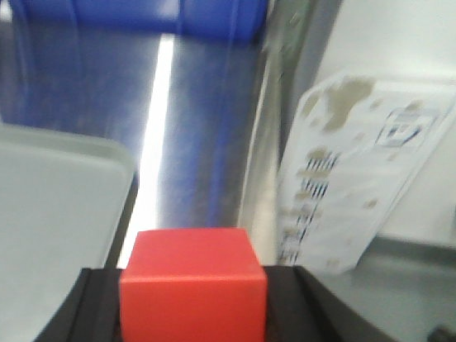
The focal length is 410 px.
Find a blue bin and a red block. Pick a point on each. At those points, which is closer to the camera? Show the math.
Blue bin: pixel (221, 20), depth ≈ 47.8 cm
Red block: pixel (194, 282), depth ≈ 9.0 cm
Depths: 9.0 < 47.8
Closer: red block
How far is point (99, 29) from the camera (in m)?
0.50
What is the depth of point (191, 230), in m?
0.12
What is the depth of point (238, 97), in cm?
43.0
